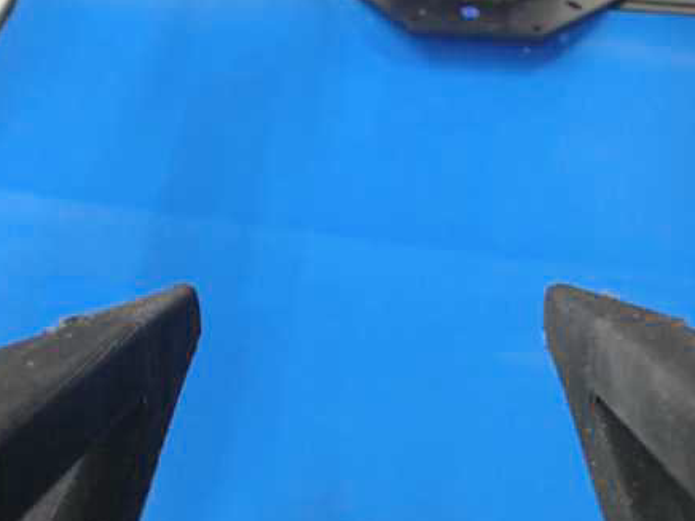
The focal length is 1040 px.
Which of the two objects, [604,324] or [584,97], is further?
[584,97]

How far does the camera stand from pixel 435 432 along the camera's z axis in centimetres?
47.8

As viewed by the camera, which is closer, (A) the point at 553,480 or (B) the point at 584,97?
(A) the point at 553,480

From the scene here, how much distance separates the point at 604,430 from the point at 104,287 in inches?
16.45

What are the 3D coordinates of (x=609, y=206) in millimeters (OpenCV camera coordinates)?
(147, -30, 577)

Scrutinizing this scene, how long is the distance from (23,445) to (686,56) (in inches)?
24.90

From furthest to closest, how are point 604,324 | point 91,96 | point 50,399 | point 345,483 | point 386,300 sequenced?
point 91,96
point 386,300
point 345,483
point 604,324
point 50,399

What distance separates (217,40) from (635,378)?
581mm

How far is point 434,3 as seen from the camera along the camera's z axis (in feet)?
2.233

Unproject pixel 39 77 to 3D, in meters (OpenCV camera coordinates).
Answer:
(-0.187, -0.111, 0.635)

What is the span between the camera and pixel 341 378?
0.496m

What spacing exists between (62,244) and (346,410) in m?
0.178

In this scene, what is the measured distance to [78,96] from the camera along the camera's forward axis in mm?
626

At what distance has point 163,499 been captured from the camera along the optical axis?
448mm

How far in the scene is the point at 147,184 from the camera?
0.579m

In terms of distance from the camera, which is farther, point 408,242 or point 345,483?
point 408,242

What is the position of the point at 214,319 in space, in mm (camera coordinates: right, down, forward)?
(-66, 29, 517)

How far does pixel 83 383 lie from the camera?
11.4cm

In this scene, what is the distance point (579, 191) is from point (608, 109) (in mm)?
76

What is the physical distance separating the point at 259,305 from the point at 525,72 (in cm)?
24.9

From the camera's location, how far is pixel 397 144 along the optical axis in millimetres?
610

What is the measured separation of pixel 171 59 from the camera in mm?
654

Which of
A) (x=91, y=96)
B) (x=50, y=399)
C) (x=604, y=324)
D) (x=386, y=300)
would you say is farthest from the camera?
(x=91, y=96)
